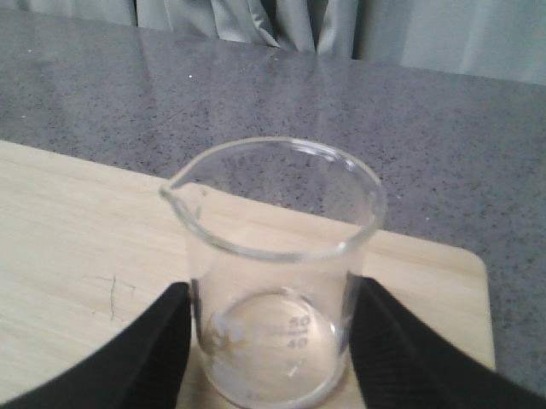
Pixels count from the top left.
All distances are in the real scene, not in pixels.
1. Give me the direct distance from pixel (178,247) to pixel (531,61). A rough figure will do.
40 centimetres.
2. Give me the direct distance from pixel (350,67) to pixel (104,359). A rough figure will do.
41 centimetres.
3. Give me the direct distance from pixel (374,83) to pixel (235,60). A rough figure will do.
15 centimetres.
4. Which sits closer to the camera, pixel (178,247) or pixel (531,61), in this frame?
Pixel (178,247).
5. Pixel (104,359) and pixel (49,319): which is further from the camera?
Pixel (49,319).
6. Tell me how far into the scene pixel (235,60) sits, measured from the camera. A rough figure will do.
44 centimetres.
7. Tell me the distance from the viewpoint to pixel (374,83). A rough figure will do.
39 centimetres.
